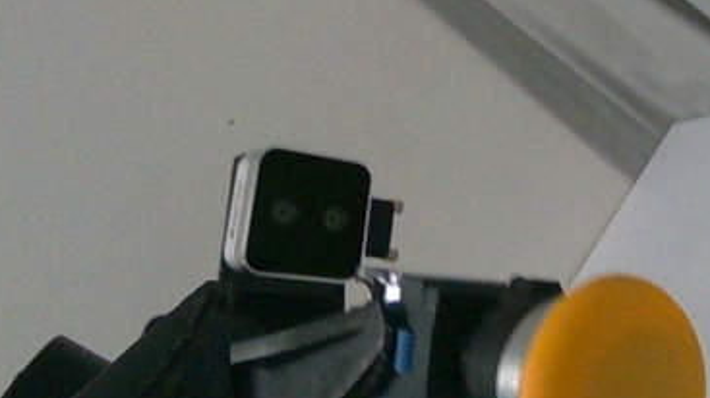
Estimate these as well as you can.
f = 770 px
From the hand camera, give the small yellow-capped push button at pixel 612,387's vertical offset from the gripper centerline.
In the wrist view, the vertical jog that puts the tool tip in line with the small yellow-capped push button at pixel 612,387 is 0.023 meters down.
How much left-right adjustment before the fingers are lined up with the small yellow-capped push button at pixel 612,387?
Lining my fingers up with the small yellow-capped push button at pixel 612,387 takes a sideways move of 0.016 meters right.
